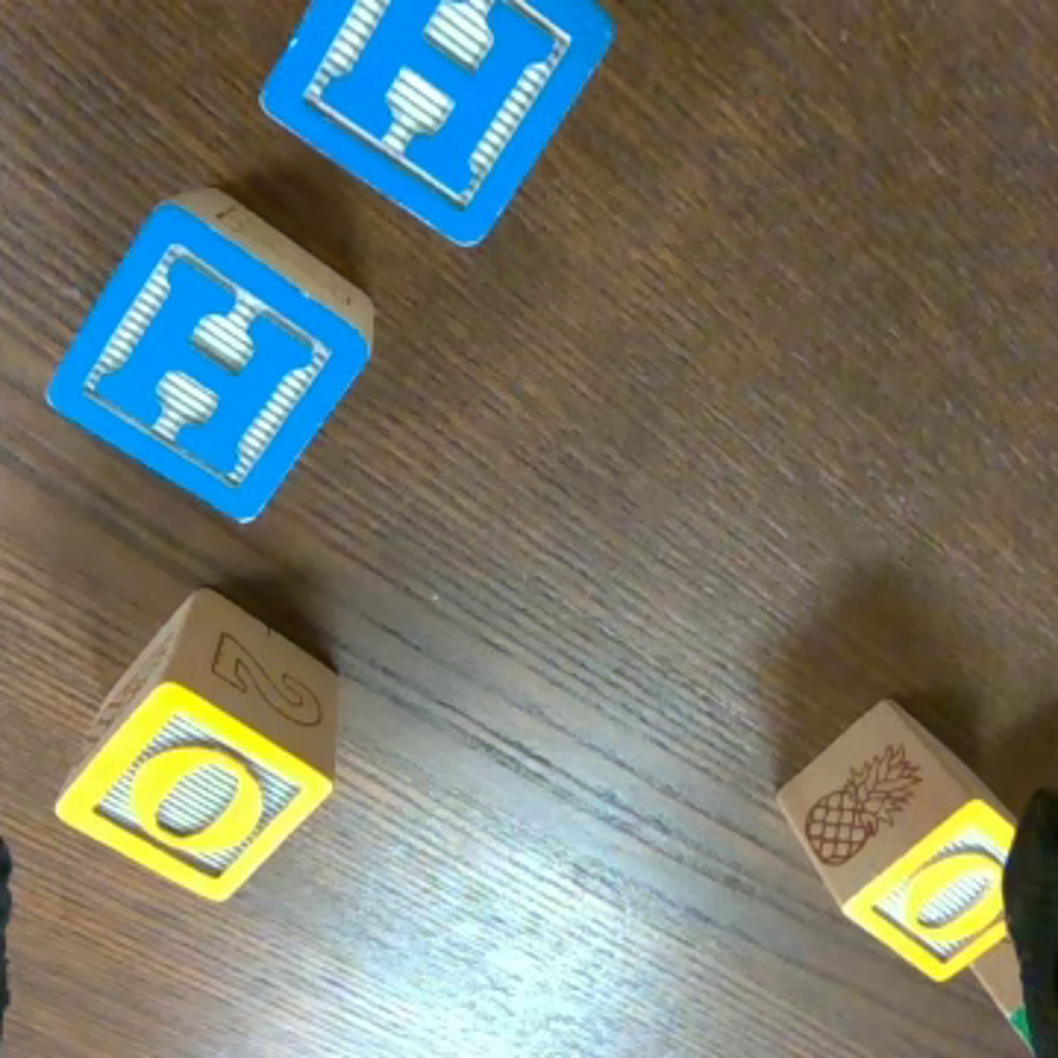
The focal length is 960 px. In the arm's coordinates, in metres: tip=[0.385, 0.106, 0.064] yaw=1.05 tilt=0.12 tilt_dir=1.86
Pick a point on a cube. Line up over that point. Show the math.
Cube: at (198, 783)
Where the gripper would land: (435, 575)
Error right in the image ≈ -0.036 m
Error up in the image ≈ -0.020 m
Image right, in the arm's axes = (cos(yaw), sin(yaw)) = (cos(1.05), sin(1.05)) = (0.498, 0.867)
Image up, in the arm's axes = (-sin(yaw), cos(yaw)) = (-0.867, 0.498)
Move = error right * image right + error up * image up = -0.036 * (0.498, 0.867) + (-0.020) * (-0.867, 0.498) = (-0.001, -0.041) m
New position = tip + move = (0.385, 0.106) + (-0.001, -0.041) = (0.384, 0.065) m
Distance to move = sqrt((-0.001)^2 + (-0.041)^2) = 0.041 m
Lined up before moving (within 0.02 m)? 0.041 >= 0.02, so no
